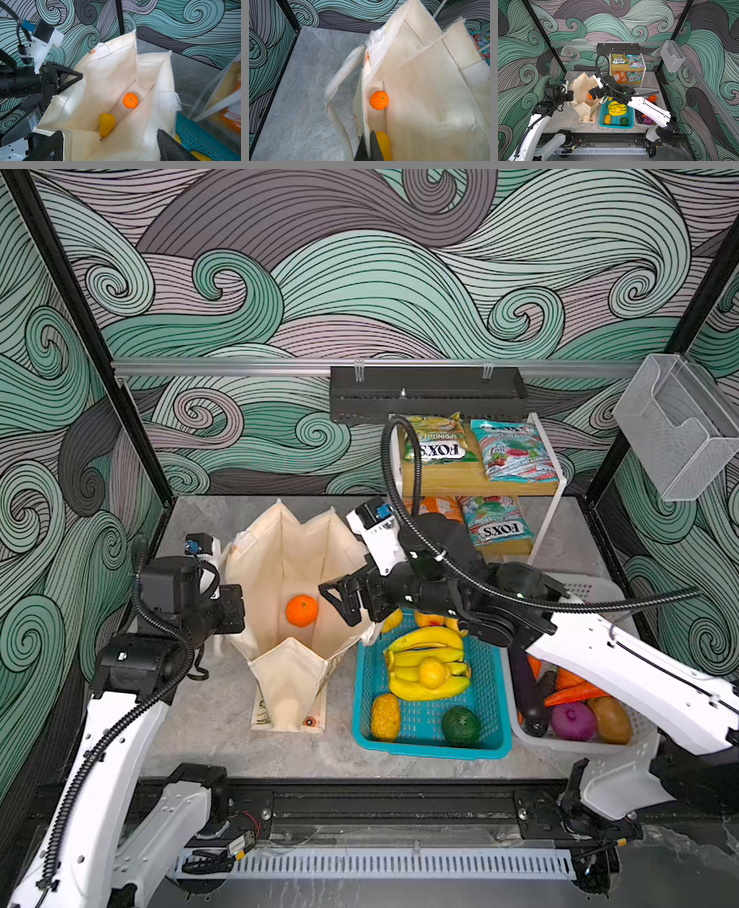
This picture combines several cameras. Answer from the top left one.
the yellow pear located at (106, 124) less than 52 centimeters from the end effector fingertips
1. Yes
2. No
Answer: 1. Yes
